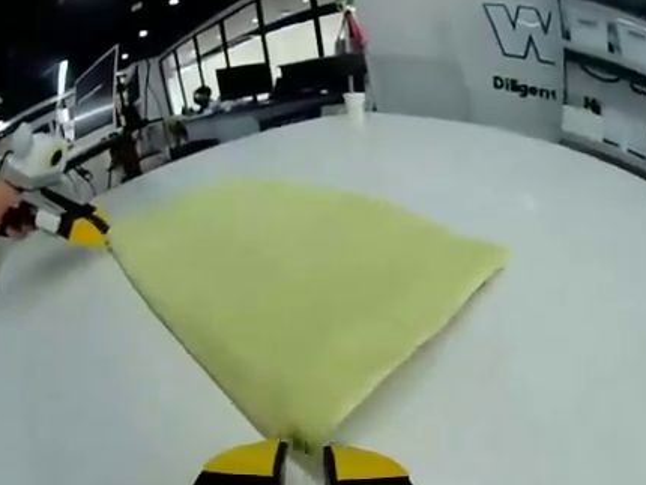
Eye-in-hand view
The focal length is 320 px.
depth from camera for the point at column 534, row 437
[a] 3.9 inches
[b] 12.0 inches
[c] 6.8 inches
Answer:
a
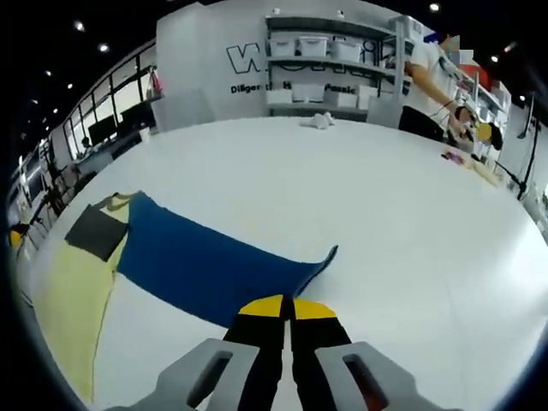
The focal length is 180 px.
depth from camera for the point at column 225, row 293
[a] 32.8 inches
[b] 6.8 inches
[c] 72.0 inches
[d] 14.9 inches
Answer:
b
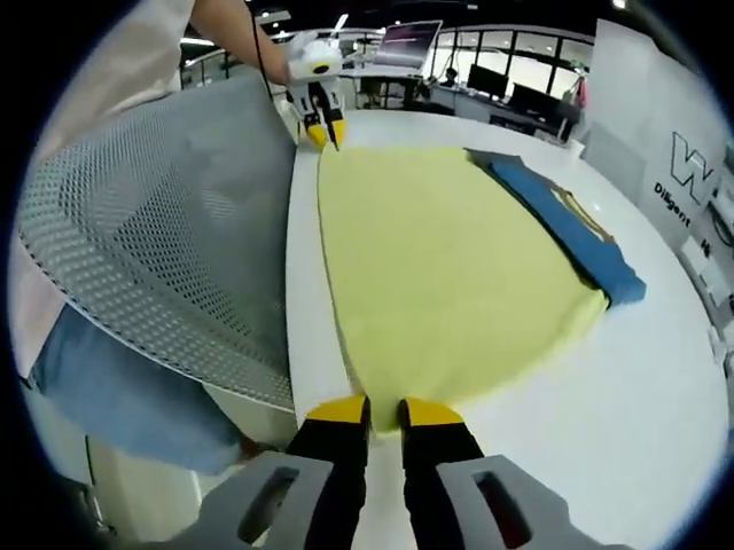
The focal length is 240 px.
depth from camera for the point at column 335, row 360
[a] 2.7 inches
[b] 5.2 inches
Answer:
b
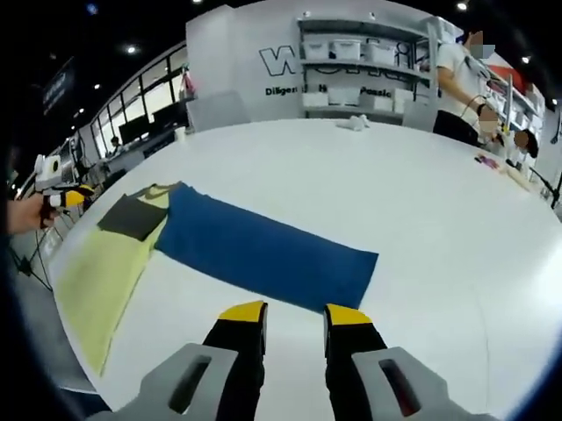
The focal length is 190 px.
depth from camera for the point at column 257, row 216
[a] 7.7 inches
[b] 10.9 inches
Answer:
b
